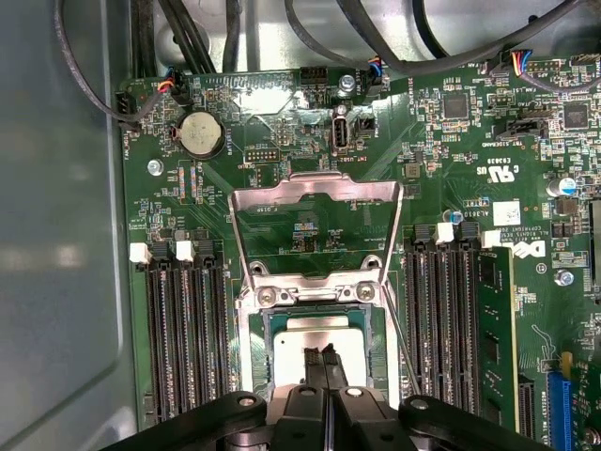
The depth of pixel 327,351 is 6.2in.
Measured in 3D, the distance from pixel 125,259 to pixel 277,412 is 4.4in.
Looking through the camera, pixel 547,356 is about 7.1in away.
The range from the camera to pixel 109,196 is 6.7in.
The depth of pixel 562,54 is 7.4in.
